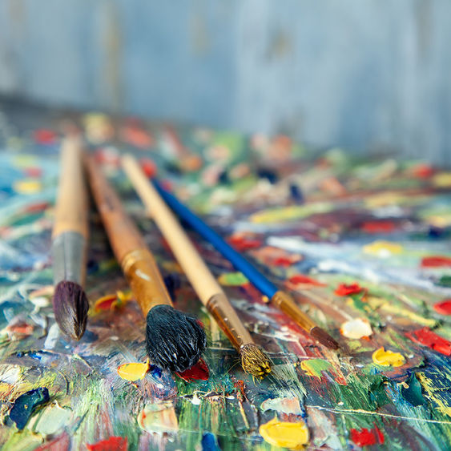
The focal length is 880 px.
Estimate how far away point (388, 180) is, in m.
0.497
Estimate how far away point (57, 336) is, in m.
0.311
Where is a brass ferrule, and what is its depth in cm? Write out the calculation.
Position in the image: (145, 279)
Opposite edges: (132, 251), (156, 304)
Apparent size = sqrt((156 - 132)^2 + (304 - 251)^2) = 58 px
True size: about 2.2 cm
Distance from the camera = focal length * true size / apparent size = 880 * 2.2 / 58 = 33.4 cm
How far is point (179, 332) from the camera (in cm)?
29.5
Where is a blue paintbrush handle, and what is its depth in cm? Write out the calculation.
Position in the image: (219, 242)
Opposite edges: (151, 181), (273, 293)
Apparent size = sqrt((273 - 151)^2 + (293 - 181)^2) = 166 px
True size: about 7.1 cm
Distance from the camera = focal length * true size / apparent size = 880 * 7.1 / 166 = 37.6 cm
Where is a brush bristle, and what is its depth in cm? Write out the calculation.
Position in the image: (173, 339)
Opposite edges: (153, 307), (191, 366)
Apparent size = sqrt((191 - 153)^2 + (366 - 307)^2) = 70 px
True size: about 2.4 cm
Distance from the camera = focal length * true size / apparent size = 880 * 2.4 / 70 = 30.2 cm
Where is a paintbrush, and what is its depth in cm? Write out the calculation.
Position in the image: (197, 271)
Opposite edges: (123, 156), (263, 376)
Apparent size = sqrt((263 - 123)^2 + (376 - 156)^2) = 261 px
True size: about 9.9 cm
Distance from the camera = focal length * true size / apparent size = 880 * 9.9 / 261 = 33.4 cm
